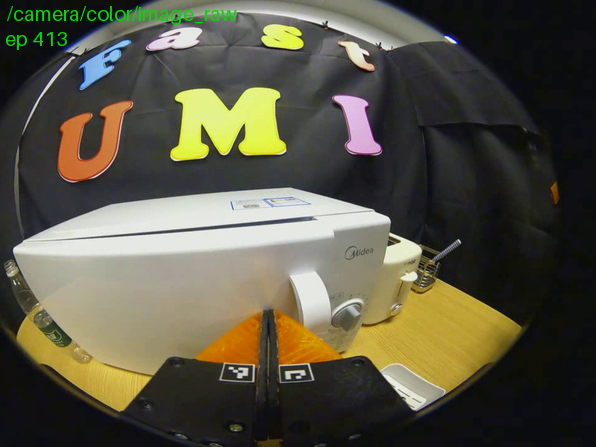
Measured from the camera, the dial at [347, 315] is 16.5 cm away.
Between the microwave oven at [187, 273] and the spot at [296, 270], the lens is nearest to the microwave oven at [187, 273].
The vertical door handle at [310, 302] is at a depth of 11.7 cm.
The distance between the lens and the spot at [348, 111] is 61.9 cm.
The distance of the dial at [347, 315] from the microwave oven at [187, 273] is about 14.5 cm.
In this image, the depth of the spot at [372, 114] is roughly 65.0 cm.
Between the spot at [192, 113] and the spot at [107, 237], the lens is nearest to the spot at [107, 237].
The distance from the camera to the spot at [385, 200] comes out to 73.2 cm.
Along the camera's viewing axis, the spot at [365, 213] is 17.2 cm out.
